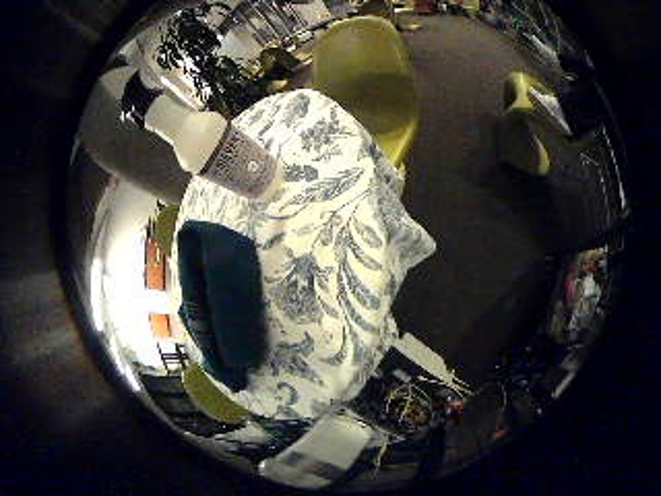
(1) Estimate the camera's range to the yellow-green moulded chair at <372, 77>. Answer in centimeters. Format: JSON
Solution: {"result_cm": 46.7}
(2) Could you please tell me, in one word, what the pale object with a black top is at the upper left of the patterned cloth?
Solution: Bottle
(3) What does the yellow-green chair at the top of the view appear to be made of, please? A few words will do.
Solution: Smooth moulded plastic
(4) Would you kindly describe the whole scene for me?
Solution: The view is a round, fisheye-like image of an indoor space with a dark floor and yellow-green chairs. In the middle is a white cloth with a grey leafy pattern, with a dark teal item and a container with a black top on it. There is a leafy plant near the top left, and the edges are dark.
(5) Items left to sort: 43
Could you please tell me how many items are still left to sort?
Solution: There are 43 items left to sort.
